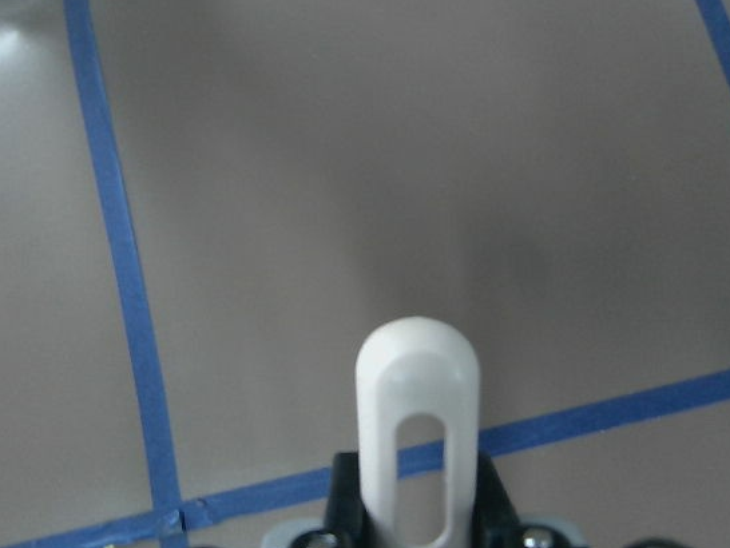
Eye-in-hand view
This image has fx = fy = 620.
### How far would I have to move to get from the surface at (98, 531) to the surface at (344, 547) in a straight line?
It comes to 14.6 centimeters.

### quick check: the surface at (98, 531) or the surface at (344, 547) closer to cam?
Closer: the surface at (344, 547)

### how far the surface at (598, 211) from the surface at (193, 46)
About 17.0 centimeters, straight-line.

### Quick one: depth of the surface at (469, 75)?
24.1 centimeters.

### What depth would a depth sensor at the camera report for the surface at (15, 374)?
It's about 23.0 centimeters away.

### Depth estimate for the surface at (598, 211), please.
23.1 centimeters.

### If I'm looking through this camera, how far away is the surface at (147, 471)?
22.3 centimeters or so.

